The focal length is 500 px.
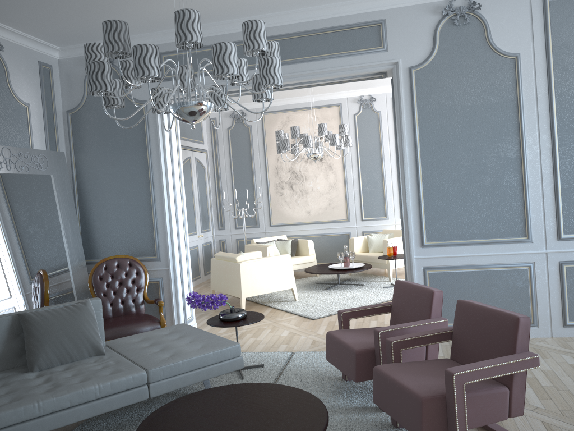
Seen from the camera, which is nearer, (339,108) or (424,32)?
(424,32)

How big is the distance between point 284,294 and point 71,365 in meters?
3.55

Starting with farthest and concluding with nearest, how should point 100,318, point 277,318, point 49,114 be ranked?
point 277,318 → point 49,114 → point 100,318

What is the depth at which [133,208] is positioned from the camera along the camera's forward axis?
453 cm

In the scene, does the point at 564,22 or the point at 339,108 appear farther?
the point at 339,108

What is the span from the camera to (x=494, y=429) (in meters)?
2.43

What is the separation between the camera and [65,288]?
167 inches

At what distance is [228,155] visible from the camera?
26.7ft

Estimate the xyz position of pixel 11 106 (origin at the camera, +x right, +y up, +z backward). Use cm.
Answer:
(-223, 81, -402)

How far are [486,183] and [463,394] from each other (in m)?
2.20

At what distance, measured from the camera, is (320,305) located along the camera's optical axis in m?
5.41

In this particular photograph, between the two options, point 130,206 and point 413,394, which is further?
point 130,206

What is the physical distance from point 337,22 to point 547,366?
2.97 meters

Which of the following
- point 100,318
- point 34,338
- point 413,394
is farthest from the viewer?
point 100,318

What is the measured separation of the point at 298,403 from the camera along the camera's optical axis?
2.40 metres

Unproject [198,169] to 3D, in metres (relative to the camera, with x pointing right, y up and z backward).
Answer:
(-1.38, 0.59, -7.78)

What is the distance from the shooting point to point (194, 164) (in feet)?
25.1

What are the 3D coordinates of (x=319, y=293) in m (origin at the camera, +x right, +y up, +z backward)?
(0.40, -1.06, -6.05)

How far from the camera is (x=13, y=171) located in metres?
3.90

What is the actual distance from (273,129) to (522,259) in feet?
16.0

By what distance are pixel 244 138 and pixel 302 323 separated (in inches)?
159

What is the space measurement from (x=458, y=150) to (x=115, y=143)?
9.79 feet

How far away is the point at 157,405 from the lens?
308cm
